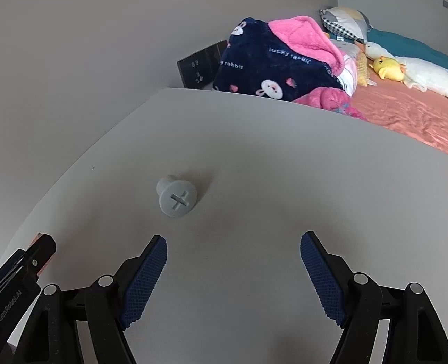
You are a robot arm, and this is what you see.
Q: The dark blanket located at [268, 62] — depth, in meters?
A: 0.361 meters
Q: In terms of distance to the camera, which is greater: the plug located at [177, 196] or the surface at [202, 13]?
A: the surface at [202, 13]
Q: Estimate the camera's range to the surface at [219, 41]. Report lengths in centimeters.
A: 44.2 centimeters
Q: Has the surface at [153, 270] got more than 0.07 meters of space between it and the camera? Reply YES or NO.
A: YES
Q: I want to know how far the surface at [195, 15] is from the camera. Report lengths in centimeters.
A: 35.2 centimeters
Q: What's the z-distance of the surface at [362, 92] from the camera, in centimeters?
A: 75.7 centimeters
